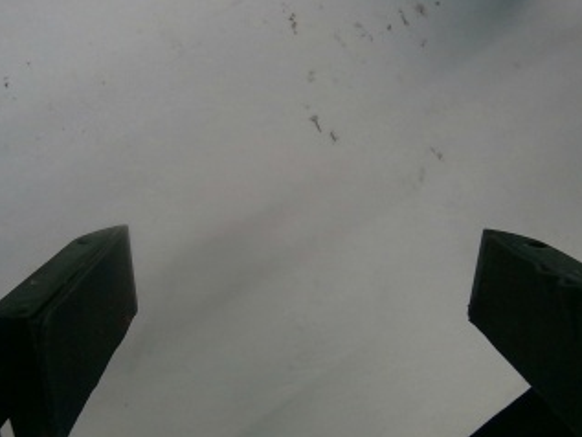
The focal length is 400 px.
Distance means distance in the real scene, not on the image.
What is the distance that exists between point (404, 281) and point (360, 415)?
2.47 inches

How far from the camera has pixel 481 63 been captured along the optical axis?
0.200 metres

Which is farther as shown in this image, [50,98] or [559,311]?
[50,98]

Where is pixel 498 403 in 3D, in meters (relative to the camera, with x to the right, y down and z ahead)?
(0.099, 0.088, 0.198)

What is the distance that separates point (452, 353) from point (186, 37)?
18.5cm

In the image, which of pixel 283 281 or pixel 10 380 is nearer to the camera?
pixel 10 380

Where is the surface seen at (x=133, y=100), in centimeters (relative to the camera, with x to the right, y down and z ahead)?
(-6.4, -4.8, 15.5)

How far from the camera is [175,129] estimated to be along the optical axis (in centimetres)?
16.0

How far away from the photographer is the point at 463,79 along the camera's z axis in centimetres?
19.7

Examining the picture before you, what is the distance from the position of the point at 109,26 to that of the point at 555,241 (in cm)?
23.0

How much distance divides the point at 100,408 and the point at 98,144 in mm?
104

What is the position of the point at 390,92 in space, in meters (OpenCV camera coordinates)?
(0.045, -0.058, 0.186)

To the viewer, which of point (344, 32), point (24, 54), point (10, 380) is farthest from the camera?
point (344, 32)

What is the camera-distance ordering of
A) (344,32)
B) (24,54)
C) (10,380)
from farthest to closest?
(344,32) → (24,54) → (10,380)

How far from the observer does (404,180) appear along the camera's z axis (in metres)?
0.187

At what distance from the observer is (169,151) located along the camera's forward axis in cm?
15.9

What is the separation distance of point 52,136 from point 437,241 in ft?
0.564

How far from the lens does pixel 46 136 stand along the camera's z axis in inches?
5.75

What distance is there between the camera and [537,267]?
0.077 metres

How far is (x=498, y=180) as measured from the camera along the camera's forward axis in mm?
201

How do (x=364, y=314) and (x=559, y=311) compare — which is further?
(x=364, y=314)

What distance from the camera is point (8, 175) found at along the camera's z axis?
142 mm

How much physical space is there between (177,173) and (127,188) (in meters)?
0.020
